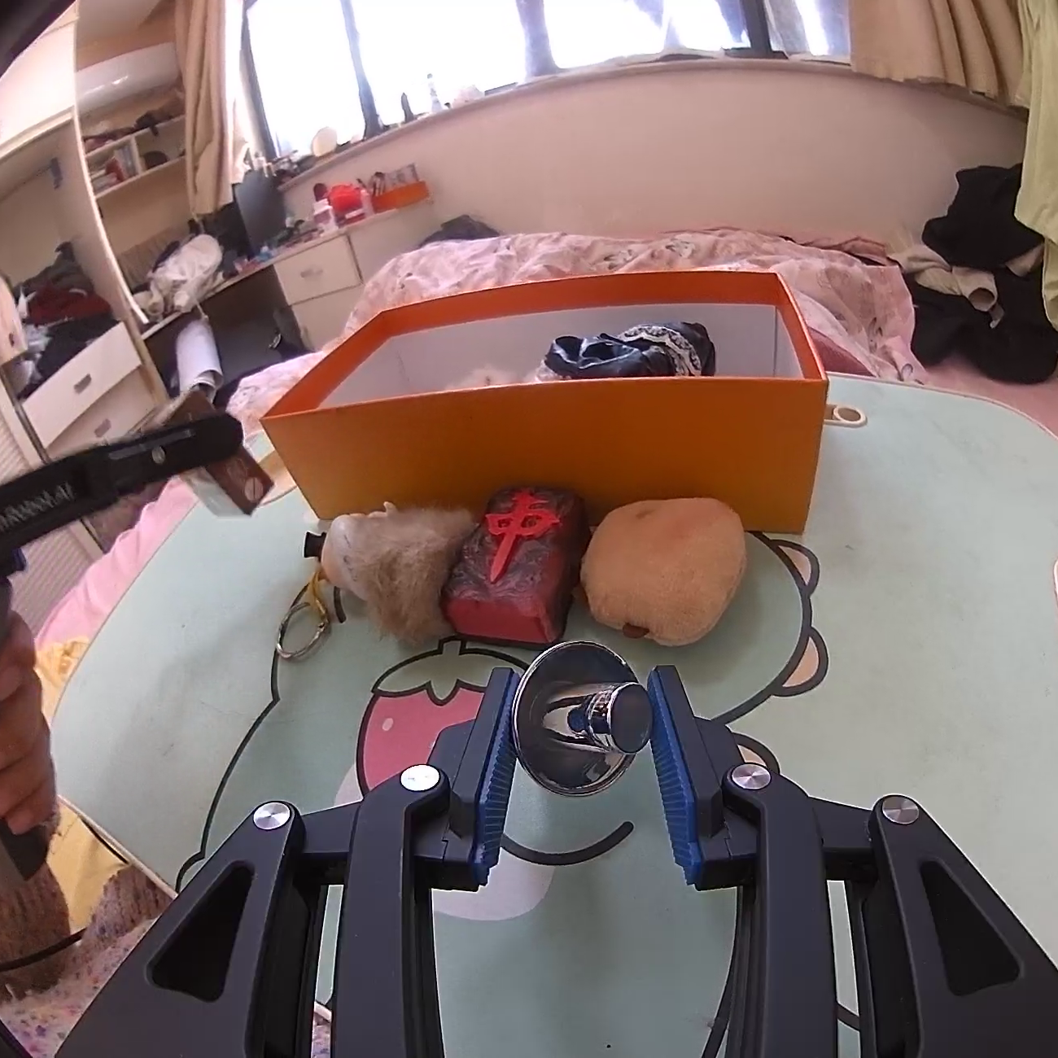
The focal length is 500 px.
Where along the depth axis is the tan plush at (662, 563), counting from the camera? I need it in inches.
5.8
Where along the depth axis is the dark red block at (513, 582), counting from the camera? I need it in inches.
6.1
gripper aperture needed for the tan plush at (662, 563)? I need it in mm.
49
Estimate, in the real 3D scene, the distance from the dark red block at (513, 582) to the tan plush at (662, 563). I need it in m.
0.046
